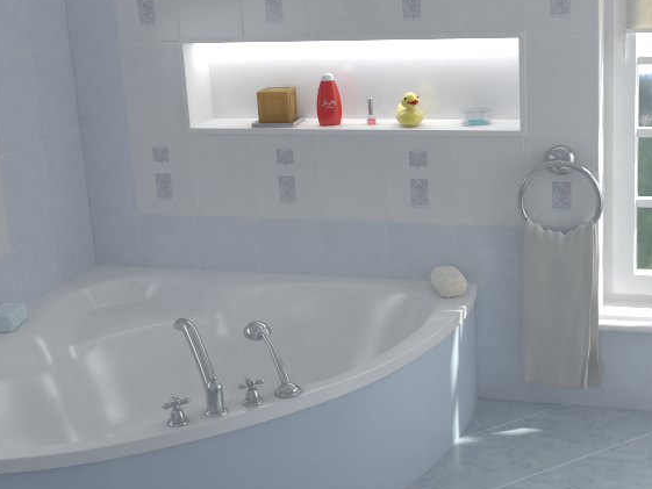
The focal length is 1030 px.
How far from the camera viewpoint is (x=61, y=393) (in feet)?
11.6

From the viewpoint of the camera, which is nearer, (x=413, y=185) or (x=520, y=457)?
(x=520, y=457)

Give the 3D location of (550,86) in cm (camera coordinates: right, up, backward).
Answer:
(75, 53, -339)

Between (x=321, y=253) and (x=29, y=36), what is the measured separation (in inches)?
51.3

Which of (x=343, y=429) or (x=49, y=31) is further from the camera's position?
(x=49, y=31)

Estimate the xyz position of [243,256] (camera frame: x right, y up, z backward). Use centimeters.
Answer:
(-31, -4, -398)

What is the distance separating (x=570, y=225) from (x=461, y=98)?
0.61 metres

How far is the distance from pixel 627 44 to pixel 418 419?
1451mm

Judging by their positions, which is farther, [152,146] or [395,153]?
[152,146]

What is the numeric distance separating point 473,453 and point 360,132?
117cm

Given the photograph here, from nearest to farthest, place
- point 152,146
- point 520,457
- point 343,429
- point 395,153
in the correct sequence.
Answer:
point 343,429, point 520,457, point 395,153, point 152,146

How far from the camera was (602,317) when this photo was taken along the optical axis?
11.8ft

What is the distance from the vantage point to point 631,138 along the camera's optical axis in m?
3.54

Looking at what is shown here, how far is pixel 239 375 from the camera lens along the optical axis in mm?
3766

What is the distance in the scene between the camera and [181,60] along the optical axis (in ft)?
12.5

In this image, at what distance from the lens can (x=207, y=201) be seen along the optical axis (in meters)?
3.96

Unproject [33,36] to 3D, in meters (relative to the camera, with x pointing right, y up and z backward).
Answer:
(-1.05, 0.75, -3.74)

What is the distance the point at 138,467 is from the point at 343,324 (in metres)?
1.18

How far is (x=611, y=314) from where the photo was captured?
362cm

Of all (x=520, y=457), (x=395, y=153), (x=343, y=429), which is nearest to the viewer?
(x=343, y=429)

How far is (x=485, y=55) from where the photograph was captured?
3.63 meters

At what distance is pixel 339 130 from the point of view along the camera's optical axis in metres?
3.69

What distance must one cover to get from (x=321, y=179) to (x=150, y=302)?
32.4 inches
